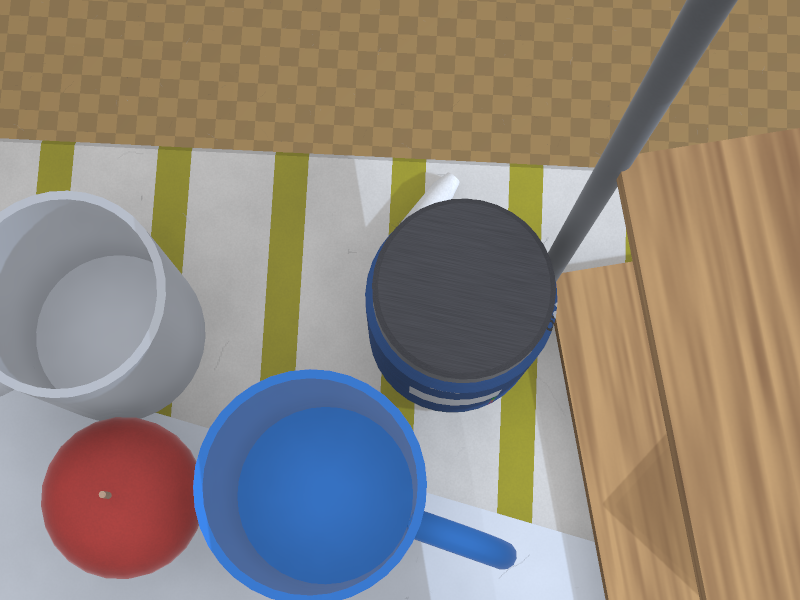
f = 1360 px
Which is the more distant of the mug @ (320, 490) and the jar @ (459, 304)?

The mug

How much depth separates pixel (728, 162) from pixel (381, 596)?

Approx. 0.158 metres

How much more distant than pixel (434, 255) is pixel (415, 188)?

Approx. 0.108 metres

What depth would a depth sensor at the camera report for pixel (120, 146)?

Approx. 0.567 metres

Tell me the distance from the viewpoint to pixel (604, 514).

Approx. 0.532 metres

